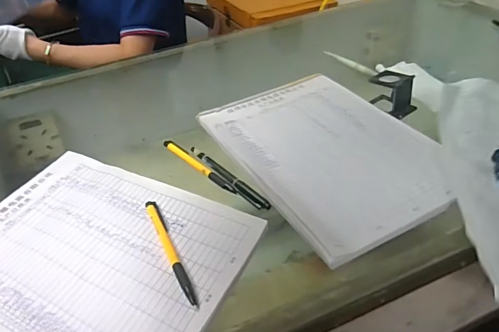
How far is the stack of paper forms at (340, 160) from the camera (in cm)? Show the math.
Opposite edges: (196, 117), (452, 201)
True size parallel to the image plane ≈ 33.2 cm
Size in the image = √((452 - 196)² + (201 - 117)²) = 269 px
Focal length ≈ 420 px
Distance from the camera = focal length · true size / size in the image = 420 · 33.2 / 269 = 51.8 cm
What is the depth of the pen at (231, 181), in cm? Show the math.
Opposite edges: (190, 147), (269, 209)
True size parallel to the image plane ≈ 11.8 cm
Size in the image = √((269 - 190)² + (209 - 147)²) = 100 px
Distance from the camera = focal length · true size / size in the image = 420 · 11.8 / 100 = 49.6 cm
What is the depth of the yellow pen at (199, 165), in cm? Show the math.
Opposite edges: (164, 141), (237, 193)
True size parallel to the image plane ≈ 11.0 cm
Size in the image = √((237 - 164)² + (193 - 141)²) = 90 px
Distance from the camera = focal length · true size / size in the image = 420 · 11.0 / 90 = 51.3 cm
